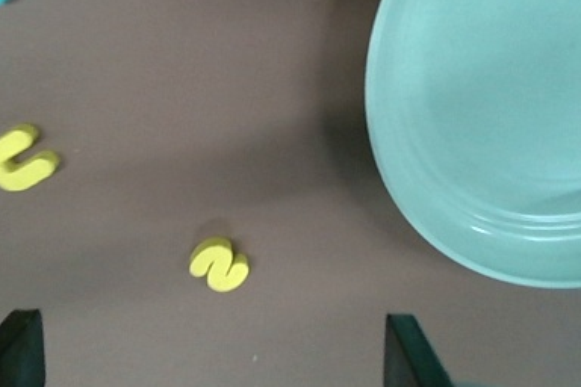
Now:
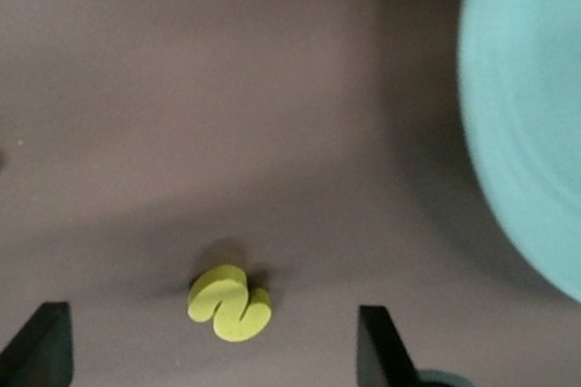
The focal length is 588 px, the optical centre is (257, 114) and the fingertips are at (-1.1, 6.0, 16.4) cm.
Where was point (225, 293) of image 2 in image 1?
[216, 256]
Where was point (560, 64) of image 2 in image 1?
[444, 101]
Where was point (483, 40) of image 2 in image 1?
[385, 84]
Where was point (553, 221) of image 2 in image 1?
[441, 207]
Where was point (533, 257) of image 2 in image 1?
[424, 231]
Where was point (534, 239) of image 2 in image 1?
[426, 218]
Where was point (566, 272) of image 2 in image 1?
[448, 241]
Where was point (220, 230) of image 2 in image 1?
[212, 211]
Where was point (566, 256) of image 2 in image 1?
[449, 230]
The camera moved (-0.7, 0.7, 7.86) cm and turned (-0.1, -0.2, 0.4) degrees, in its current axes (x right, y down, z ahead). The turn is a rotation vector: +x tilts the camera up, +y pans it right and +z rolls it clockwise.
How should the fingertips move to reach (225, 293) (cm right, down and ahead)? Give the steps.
In image 1: (216, 256)
Lens distortion: small
Corrected for the turn = (216, 256) rotated by (0.1, 0.2, -0.4) degrees = (219, 255)
Disparity in y = 255 − 293 = -38 px
Pixels from centre = 255 − 114 = 141 px
Depth = (focal length × move down − pixels from centre × move ahead) / disparity = (588 × 0.7 − 141 × 7.86) / (-38) = (411.6 − 1108.26) / (-38) = -696.66 / (-38) = 18.3 cm
Right of the camera = (x − centre x) × depth / focal length = (225 − 257) × 18.3 / 588 = -1.0 cm
Down from the camera = (y − centre y) × depth / focal length = (293 − 114) × 18.3 / 588 = 5.6 cm
Offset = (right, down, depth) − fingertips = (-1.0, 5.6, 18.3) − (-1.1, 6.0, 16.4) = (0.1, -0.4, 1.9) cm
Is that point where the fingertips would close? no
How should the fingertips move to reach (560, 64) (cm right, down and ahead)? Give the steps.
In image 1: (444, 101)
Lens distortion: small
Corrected for the turn = (444, 101) rotated by (0.1, 0.2, -0.4) degrees = (446, 99)
Disparity in x = 446 − 560 = -114 px
Pixels from centre = 446 − 257 = 189 px
Depth = (focal length × move right − pixels from centre × move ahead) / disparity = (588 × (-0.7) − 189 × 7.86) / (-114) = (-411.6 − 1485.54) / (-114) = -1897.14 / (-114) = 16.6 cm
Right of the camera = (x − centre x) × depth / focal length = (560 − 257) × 16.6 / 588 = 8.6 cm
Down from the camera = (y − centre y) × depth / focal length = (64 − 114) × 16.6 / 588 = -1.4 cm
Offset = (right, down, depth) − fingertips = (8.6, -1.4, 16.6) − (-1.1, 6.0, 16.4) = (9.7, -7.4, 0.2) cm
Is that point where the fingertips would close? no
